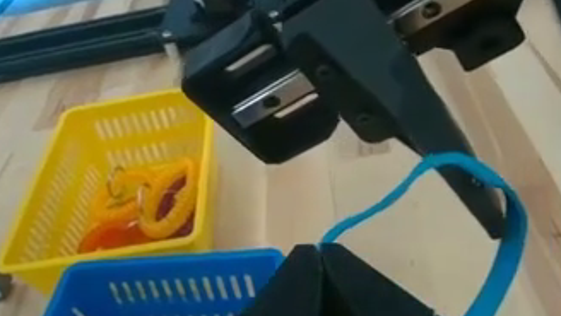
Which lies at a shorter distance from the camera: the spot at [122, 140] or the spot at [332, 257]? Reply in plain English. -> The spot at [332, 257] is closest.
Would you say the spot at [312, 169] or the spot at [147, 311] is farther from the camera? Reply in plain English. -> the spot at [312, 169]
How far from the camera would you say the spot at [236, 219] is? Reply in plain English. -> The depth is 36.3 cm.
